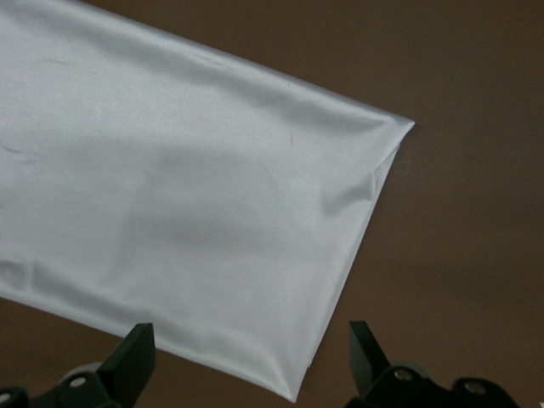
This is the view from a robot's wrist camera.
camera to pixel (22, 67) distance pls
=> Approximately 35.8 centimetres
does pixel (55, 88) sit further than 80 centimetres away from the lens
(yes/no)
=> No
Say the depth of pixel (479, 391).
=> Approximately 9.3 centimetres
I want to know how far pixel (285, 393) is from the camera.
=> Approximately 39.2 centimetres
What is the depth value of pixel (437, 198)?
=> Approximately 36.4 centimetres
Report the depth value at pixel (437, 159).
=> Approximately 35.8 centimetres
